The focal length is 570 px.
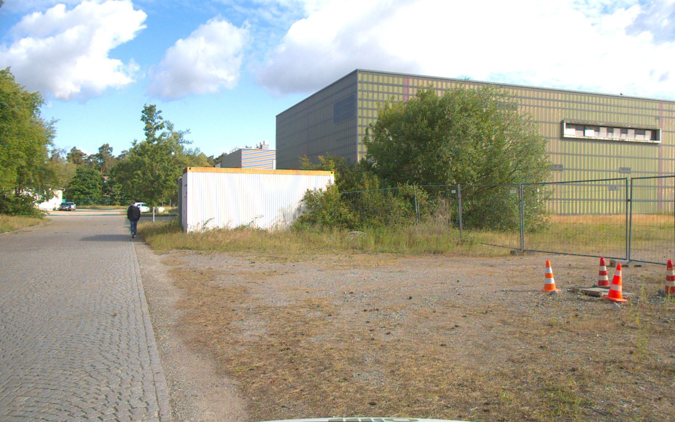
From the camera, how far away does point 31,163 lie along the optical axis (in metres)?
43.2

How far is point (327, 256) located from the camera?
52.6ft

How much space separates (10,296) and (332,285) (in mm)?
5440

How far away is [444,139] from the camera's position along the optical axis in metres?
24.6

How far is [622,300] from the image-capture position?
8.16 metres

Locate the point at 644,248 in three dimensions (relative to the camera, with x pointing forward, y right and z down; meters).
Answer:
(17.44, 9.26, 1.20)

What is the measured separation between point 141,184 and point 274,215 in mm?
53461

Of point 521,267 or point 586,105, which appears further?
point 586,105

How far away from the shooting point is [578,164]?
154 feet

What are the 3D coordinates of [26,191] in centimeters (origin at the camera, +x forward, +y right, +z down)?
(4345, -2426, -121)

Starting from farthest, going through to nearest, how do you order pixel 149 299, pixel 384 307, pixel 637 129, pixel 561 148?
1. pixel 637 129
2. pixel 561 148
3. pixel 149 299
4. pixel 384 307

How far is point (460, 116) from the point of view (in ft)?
81.8

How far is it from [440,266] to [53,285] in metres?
8.21

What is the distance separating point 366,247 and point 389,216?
5053 millimetres

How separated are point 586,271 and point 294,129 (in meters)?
44.7

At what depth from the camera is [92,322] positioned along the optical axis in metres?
7.29

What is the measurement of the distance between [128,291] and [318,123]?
127 ft

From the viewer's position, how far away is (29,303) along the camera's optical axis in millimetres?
8525

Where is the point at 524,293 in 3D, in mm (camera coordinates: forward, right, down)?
(9266, 2959, 1331)

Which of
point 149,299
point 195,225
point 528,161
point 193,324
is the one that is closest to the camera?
point 193,324

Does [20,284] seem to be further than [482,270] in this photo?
No

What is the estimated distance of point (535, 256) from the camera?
15497 millimetres
